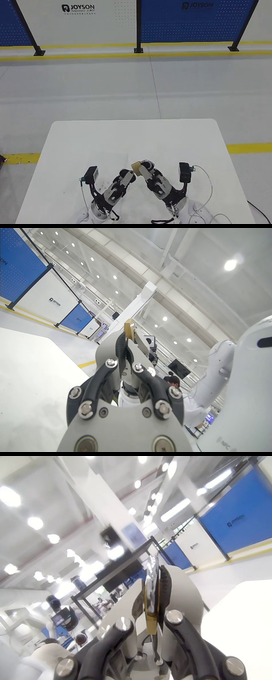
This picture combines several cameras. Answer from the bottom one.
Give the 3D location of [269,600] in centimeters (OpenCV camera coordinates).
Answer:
(39.4, 9.5, 42.9)

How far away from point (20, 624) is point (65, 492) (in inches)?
138.28

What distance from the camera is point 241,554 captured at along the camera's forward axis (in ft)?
8.722

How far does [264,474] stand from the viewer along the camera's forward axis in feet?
5.725

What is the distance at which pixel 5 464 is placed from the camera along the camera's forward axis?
2.167 m

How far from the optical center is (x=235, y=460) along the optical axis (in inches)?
193.35

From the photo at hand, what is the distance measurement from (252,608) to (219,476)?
227.41 inches

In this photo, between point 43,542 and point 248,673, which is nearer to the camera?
point 248,673

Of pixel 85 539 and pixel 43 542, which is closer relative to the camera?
pixel 43 542

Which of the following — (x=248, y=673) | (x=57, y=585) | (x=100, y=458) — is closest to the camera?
(x=248, y=673)

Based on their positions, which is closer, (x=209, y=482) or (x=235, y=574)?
(x=235, y=574)

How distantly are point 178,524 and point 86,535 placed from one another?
311.0 centimetres

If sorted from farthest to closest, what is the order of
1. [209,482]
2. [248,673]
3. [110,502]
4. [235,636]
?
1. [209,482]
2. [110,502]
3. [235,636]
4. [248,673]

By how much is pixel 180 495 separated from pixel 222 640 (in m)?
5.760

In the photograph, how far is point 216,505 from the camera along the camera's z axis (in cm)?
257.0

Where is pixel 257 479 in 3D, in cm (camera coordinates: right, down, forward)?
(145.8, -107.1, 183.4)

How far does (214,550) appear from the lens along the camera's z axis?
10.494 ft

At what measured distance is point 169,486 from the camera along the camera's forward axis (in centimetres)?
479.2

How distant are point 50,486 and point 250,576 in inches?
141.08

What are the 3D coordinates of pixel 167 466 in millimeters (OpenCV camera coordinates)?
(879, -2758, 4543)

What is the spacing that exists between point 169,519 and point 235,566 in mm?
3625

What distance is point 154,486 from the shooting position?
4757 millimetres

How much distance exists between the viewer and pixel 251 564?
2.170m
